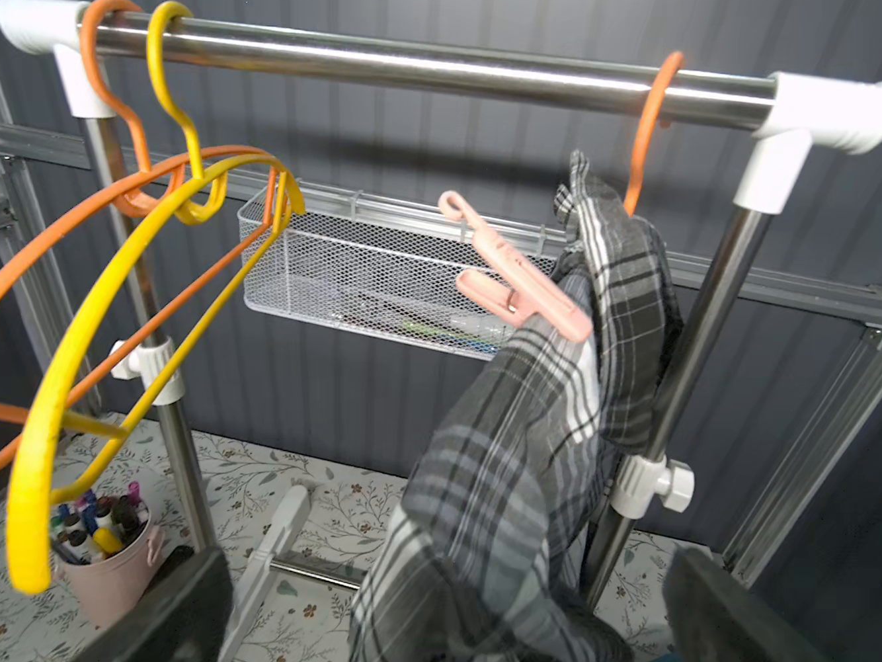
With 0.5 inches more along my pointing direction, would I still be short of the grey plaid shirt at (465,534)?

yes

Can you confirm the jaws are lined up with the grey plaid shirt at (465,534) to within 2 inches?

yes

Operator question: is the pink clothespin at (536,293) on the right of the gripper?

yes

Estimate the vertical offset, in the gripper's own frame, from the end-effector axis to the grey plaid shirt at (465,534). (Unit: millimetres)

26 millimetres down

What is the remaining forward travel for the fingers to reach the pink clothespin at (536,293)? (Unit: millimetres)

about 100 millimetres

